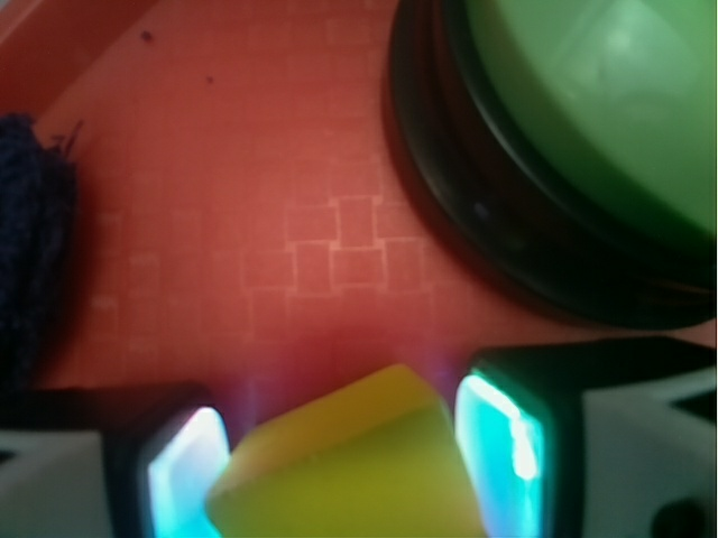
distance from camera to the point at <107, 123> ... 3 inches
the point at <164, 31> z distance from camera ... 3 inches
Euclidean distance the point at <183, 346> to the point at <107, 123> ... 2 inches
